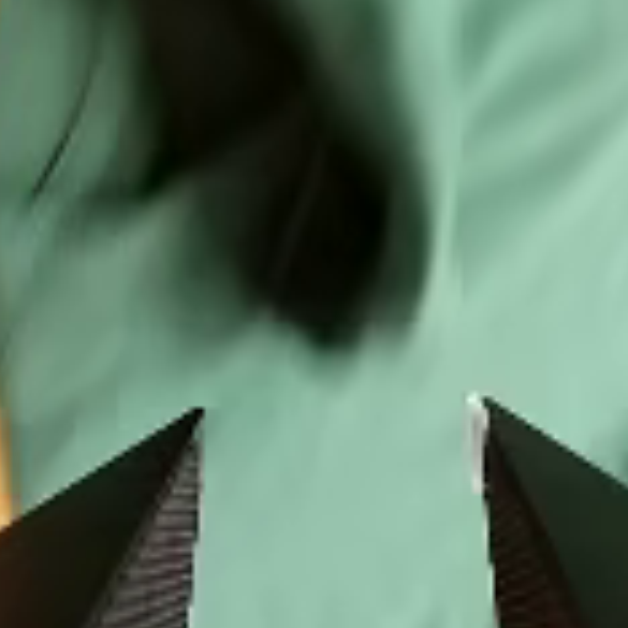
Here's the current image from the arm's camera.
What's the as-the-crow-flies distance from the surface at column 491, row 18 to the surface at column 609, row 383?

That's roughly 14.9 centimetres.

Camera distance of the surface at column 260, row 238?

Depth: 21.6 centimetres.

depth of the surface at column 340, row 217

It's roughly 23.1 centimetres from the lens.

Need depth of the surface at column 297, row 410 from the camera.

It's 24.7 centimetres away.

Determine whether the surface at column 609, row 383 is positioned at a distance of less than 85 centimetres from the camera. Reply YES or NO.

YES.

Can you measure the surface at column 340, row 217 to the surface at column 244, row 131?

roughly 3.5 centimetres

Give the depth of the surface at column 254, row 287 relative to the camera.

Somewhere near 22.0 centimetres.

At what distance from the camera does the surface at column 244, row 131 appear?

20.1 centimetres.

